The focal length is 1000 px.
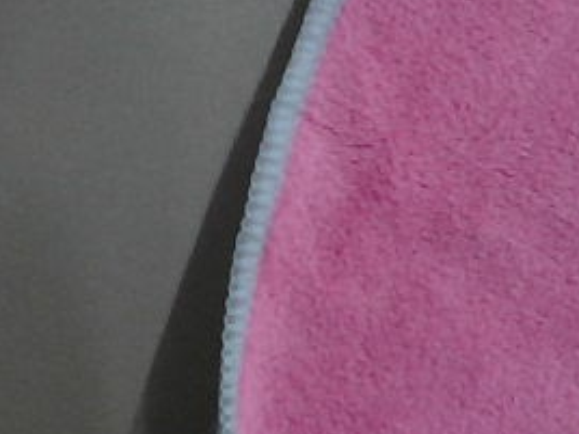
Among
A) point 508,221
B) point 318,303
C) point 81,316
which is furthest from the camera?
point 508,221

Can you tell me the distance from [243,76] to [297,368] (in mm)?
57

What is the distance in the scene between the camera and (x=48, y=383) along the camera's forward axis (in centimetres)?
17.0

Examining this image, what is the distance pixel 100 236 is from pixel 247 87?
4.2 centimetres

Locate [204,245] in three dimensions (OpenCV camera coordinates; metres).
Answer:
(-0.016, 0.005, 0.186)

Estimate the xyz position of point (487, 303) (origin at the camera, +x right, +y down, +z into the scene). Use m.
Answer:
(0.041, 0.018, 0.214)

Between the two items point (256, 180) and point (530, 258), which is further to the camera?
point (530, 258)

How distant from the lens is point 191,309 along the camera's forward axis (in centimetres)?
18.4

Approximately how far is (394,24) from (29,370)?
0.10 meters

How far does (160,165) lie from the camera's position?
0.600 feet

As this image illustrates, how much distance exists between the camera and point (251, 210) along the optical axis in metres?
0.19

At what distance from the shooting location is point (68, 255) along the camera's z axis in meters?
0.17

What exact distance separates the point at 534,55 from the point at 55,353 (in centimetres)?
12.6

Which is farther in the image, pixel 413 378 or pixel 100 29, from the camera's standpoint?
pixel 413 378

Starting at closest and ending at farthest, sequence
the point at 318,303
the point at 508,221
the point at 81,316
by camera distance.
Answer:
1. the point at 81,316
2. the point at 318,303
3. the point at 508,221

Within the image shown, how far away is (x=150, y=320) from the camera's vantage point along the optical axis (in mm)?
180

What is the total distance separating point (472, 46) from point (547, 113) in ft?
0.08

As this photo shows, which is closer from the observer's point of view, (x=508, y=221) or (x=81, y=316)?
(x=81, y=316)

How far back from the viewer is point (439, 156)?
0.21 meters

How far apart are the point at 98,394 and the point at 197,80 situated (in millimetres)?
60

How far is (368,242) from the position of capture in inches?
7.93

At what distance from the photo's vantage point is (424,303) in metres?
0.21

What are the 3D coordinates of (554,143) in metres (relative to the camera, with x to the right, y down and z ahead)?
(0.059, -0.017, 0.228)
